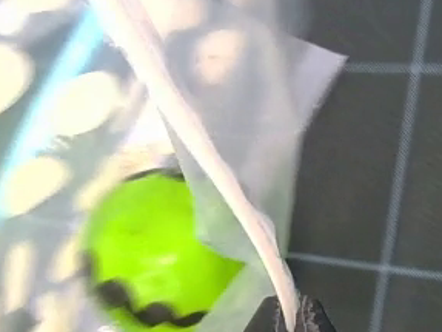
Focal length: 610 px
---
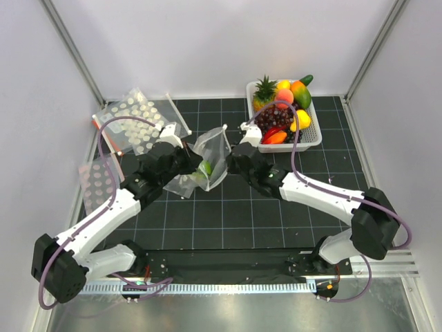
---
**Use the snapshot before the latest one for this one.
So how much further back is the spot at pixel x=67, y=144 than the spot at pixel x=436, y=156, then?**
9.9 cm

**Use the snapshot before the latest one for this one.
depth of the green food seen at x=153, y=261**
25.4 cm

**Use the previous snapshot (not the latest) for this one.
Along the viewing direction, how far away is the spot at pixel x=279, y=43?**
36.2 cm

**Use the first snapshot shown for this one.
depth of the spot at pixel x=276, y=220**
32.9 cm

